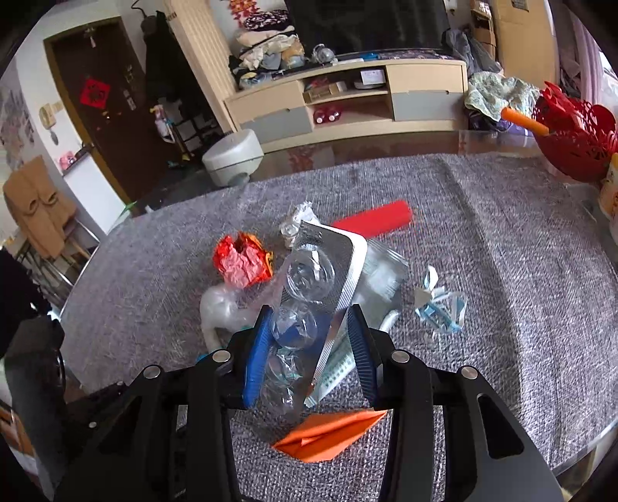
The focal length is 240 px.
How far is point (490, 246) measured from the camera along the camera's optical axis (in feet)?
0.583

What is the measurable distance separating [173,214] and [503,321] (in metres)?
0.513

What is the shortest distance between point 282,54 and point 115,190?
1.558 meters

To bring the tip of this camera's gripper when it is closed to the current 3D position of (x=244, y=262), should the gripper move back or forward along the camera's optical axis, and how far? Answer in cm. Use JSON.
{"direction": "forward", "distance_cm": 7.8}

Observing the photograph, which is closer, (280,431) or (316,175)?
(280,431)

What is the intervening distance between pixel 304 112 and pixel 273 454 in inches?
58.83

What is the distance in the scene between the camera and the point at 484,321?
5.55 inches

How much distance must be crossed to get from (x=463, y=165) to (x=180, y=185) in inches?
23.35

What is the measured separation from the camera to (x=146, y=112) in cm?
156.9

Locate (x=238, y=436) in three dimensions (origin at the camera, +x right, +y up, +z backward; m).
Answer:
(-0.053, -0.138, -0.136)

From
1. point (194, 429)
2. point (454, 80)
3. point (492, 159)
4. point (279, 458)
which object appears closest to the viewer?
point (194, 429)

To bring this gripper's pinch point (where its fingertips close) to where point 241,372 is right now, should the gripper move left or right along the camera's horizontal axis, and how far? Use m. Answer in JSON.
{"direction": "left", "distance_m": 0.024}

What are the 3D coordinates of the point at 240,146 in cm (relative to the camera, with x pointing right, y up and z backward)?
(-35.3, 55.9, -110.9)

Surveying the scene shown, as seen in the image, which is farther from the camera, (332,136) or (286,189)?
(332,136)

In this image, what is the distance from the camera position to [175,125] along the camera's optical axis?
1.653 m

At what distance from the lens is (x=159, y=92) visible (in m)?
1.386

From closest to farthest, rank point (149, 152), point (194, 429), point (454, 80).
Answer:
point (194, 429)
point (454, 80)
point (149, 152)

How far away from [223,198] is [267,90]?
46.37 inches

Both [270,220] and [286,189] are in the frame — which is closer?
[270,220]

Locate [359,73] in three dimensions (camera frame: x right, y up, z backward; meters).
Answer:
(0.301, 1.071, -1.088)

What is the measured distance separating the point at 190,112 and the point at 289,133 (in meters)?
1.015

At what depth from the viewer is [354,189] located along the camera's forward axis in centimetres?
29.1

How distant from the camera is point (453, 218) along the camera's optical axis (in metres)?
0.216

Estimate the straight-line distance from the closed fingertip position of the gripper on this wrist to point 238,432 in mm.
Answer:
113

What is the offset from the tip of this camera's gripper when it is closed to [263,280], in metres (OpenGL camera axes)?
(-0.042, 0.013, -0.082)

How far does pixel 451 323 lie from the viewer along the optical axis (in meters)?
0.140

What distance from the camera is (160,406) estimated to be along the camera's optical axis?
0.051 metres
